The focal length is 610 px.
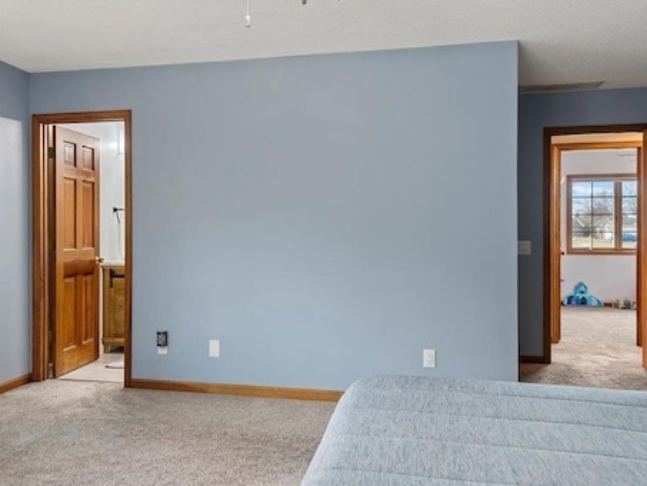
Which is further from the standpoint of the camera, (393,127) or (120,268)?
(120,268)

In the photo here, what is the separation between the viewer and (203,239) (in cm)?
435

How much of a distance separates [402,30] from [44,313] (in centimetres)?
332

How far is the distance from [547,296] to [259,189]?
288 cm

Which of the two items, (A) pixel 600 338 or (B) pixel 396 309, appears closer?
(B) pixel 396 309

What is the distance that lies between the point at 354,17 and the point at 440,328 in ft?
6.71

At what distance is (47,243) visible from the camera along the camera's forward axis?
4.61 metres

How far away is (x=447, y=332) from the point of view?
13.6 ft

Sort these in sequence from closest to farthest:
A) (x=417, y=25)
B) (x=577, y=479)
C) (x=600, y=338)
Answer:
(x=577, y=479) < (x=417, y=25) < (x=600, y=338)

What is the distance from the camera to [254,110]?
14.1 ft

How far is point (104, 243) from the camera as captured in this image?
615 centimetres

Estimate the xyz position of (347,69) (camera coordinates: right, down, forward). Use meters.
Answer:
(0.16, -1.19, 4.18)

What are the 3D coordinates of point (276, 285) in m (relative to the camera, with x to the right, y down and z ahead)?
(-0.33, 0.29, 4.28)

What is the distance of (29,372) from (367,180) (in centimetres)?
294

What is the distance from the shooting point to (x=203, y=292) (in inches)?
171

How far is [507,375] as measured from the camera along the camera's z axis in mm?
4071

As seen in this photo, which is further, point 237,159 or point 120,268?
point 120,268

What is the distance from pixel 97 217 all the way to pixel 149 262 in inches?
50.9

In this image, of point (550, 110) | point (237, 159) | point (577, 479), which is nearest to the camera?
point (577, 479)

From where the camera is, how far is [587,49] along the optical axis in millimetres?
4131

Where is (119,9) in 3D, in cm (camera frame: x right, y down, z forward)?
(-111, -127, 324)

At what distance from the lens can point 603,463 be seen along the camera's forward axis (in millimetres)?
1470

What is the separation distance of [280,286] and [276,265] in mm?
153
